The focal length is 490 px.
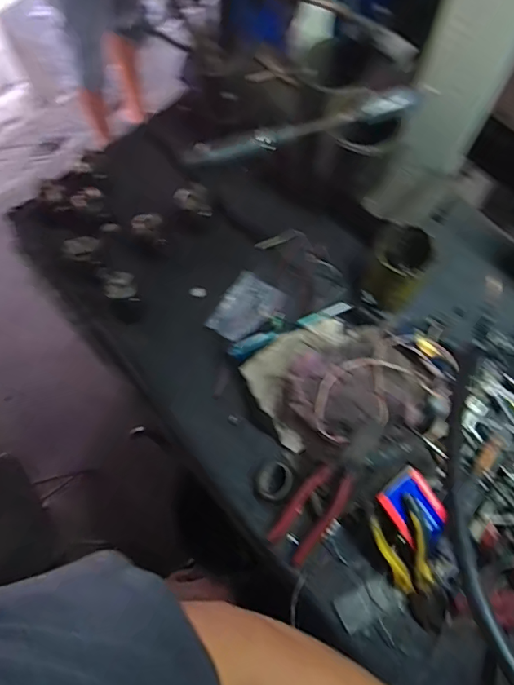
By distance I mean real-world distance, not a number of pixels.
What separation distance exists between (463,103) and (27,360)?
1.378 m

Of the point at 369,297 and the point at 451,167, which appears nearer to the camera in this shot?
the point at 369,297

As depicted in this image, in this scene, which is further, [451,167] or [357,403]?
[451,167]

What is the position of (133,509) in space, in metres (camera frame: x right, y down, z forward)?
(-0.366, 0.494, 1.438)

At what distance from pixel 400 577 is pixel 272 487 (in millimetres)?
181

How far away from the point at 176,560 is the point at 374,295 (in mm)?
1061

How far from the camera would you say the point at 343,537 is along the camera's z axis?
60.5cm

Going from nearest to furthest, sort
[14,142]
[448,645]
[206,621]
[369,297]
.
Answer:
[206,621] → [448,645] → [369,297] → [14,142]

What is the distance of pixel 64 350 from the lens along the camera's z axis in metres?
1.512

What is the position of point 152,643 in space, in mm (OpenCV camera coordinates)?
(-50, 145, 234)

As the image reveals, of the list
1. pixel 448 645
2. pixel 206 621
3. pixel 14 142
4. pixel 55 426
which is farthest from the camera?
pixel 14 142

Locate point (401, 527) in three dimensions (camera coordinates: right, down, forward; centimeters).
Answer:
(16.6, 21.1, 55.5)

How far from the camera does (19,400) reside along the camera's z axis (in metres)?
1.496

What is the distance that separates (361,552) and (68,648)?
0.471 metres

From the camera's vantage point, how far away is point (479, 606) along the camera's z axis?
0.337 m

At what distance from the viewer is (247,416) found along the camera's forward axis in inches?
26.00

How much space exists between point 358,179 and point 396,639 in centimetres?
55.1

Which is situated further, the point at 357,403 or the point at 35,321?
the point at 35,321

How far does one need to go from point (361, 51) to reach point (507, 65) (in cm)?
29.3

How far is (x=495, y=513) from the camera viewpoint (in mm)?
583

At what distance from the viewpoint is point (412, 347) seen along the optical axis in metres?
0.605

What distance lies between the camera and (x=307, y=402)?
1.969 ft

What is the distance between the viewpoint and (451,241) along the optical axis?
2.488ft
